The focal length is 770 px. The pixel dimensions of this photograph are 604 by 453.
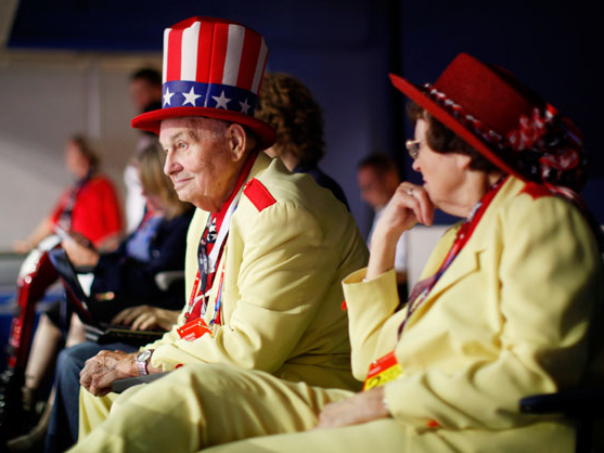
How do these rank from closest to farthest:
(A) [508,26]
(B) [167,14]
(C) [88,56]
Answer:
(A) [508,26], (B) [167,14], (C) [88,56]

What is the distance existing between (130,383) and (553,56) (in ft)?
7.02

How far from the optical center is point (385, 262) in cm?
184

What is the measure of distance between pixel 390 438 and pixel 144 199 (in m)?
2.72

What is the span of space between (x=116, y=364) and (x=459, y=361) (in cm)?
105

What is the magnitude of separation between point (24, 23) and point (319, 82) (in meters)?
2.15

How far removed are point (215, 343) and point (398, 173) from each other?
12.6 ft

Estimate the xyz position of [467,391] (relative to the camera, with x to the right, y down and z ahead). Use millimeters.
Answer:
(309, 308, 1423)

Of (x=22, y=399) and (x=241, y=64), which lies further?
(x=22, y=399)

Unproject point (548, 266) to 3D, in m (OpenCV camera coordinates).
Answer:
(0.45, 0.07, 1.40)

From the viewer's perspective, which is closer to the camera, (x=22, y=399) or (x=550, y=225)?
(x=550, y=225)

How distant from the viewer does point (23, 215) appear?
27.5 ft

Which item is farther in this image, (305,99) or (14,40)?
(14,40)

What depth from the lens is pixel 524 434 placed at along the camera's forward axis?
1.46 metres

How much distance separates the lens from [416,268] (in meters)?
3.65

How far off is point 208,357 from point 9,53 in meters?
7.13

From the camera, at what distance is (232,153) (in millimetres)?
2247

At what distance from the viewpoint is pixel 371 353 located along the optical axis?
1.82 meters

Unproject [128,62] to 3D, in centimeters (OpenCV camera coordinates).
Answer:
(-191, -181, 846)

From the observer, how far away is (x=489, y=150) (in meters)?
1.51

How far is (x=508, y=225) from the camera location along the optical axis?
149cm

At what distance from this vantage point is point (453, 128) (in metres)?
1.56

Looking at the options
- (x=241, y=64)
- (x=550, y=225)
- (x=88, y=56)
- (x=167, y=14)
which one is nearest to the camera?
(x=550, y=225)
